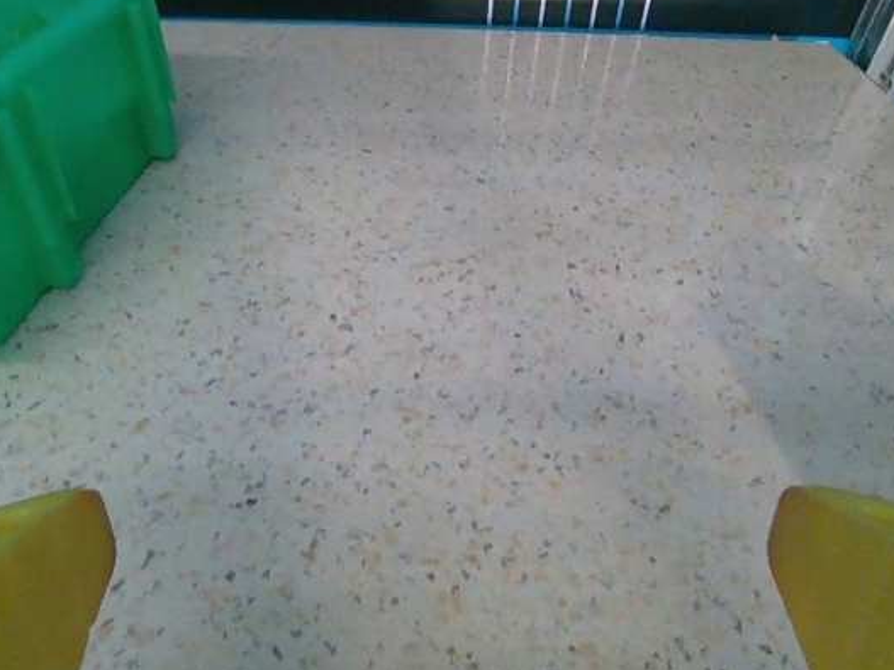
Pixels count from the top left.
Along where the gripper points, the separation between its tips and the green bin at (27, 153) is 0.129 m.
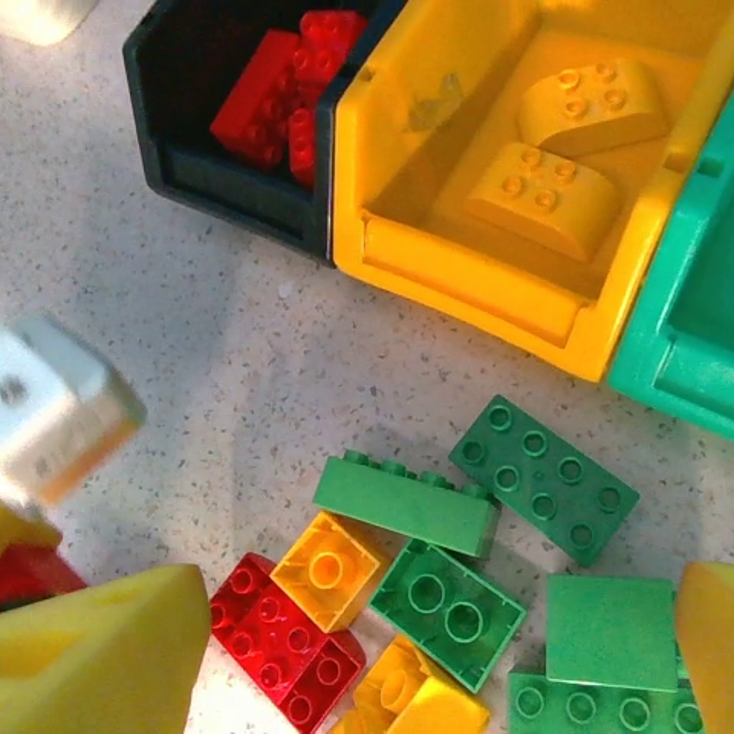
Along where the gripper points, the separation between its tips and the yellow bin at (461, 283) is 0.150 m.
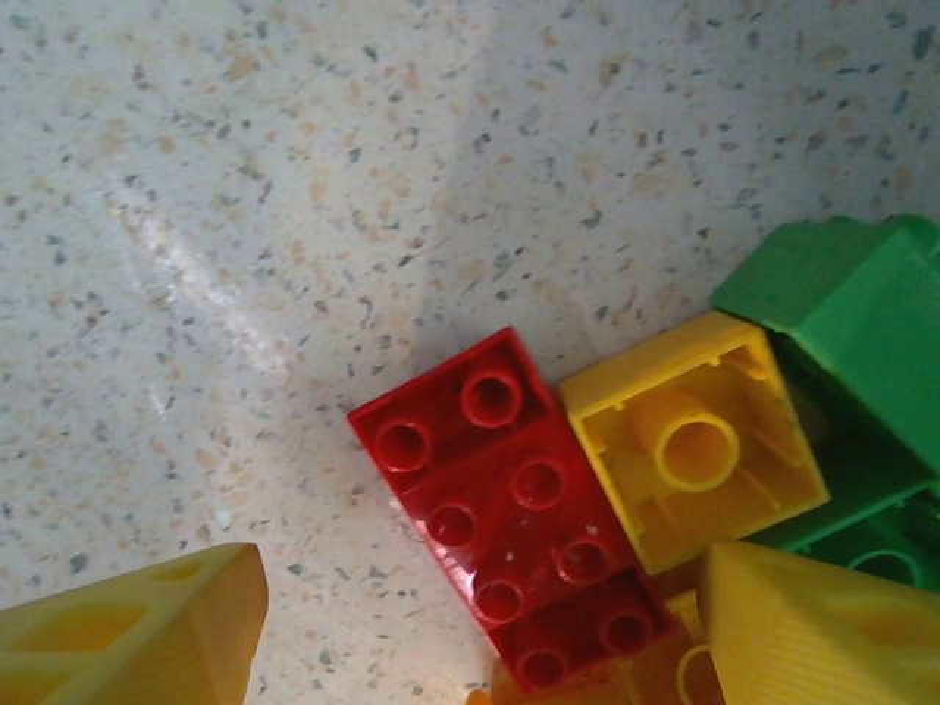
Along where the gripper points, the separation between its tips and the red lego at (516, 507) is 0.007 m.
